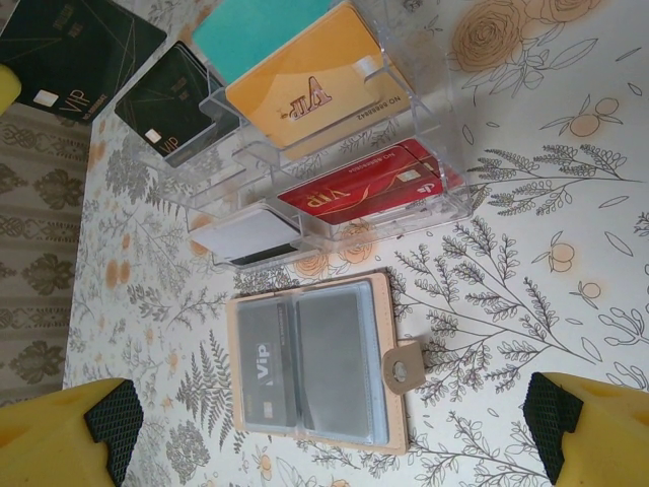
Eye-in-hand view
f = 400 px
The black card near (167, 101) lies roughly 218 millimetres from the fingertips.
The dark Vip card near (264, 370) lies roughly 214 millimetres from the fingertips.
The red card near (365, 187) lies roughly 145 millimetres from the fingertips.
